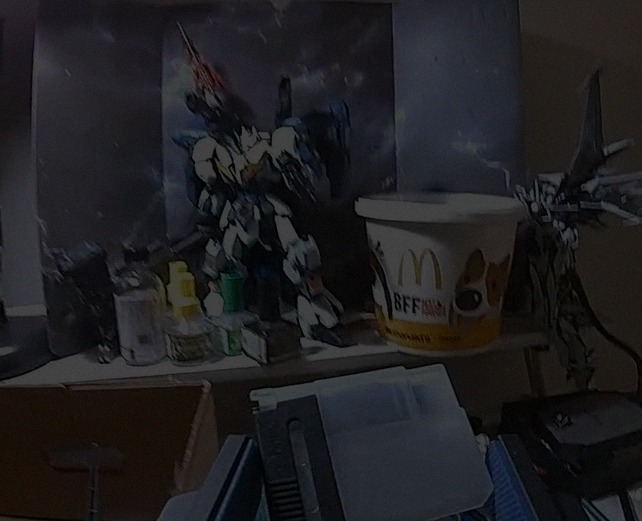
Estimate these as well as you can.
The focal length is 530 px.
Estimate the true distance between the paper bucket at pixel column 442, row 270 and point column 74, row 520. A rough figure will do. 44 cm.
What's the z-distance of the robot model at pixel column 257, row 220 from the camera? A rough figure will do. 51 cm.
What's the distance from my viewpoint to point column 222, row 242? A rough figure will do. 54 cm.
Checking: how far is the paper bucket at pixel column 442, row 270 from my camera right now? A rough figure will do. 47 cm.
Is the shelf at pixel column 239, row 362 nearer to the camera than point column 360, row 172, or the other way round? The shelf at pixel column 239, row 362.
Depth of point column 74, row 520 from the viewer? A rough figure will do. 44 cm.
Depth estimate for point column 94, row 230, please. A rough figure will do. 53 cm.
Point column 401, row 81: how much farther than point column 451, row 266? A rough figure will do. 16 cm.
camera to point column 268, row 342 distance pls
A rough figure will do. 48 cm.
